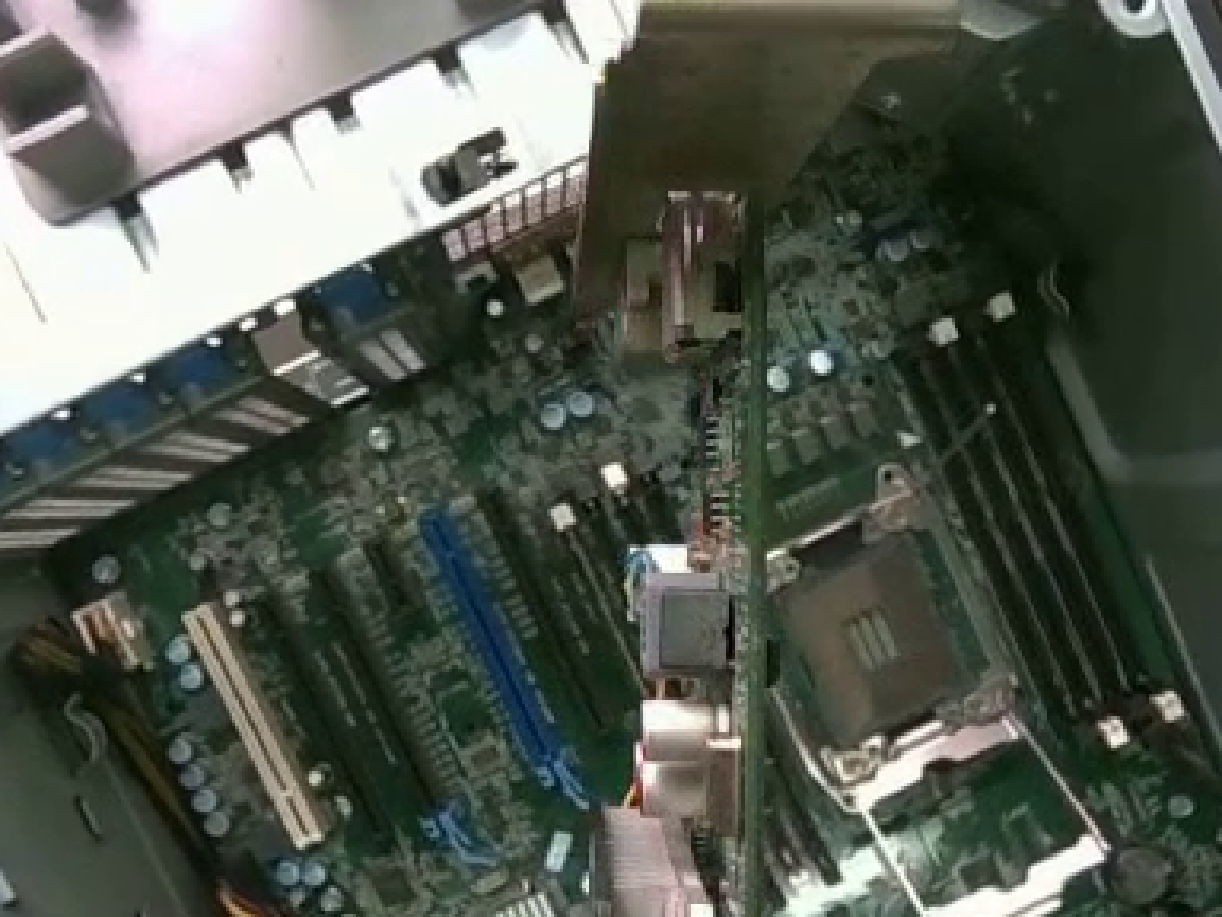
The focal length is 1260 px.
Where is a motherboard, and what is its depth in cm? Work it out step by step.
Location: (373, 628)
Edge pixels: (202, 831), (1095, 494)
Span in pixels = sqrt((1095 - 202)**2 + (831 - 494)**2) = 954 px
Physical span ~ 31.9 cm
Depth = focal length * physical span / span in pixels = 1260 * 31.9 / 954 = 42.1 cm
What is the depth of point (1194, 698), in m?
0.42
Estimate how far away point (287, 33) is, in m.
0.42
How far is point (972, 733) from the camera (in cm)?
41.7
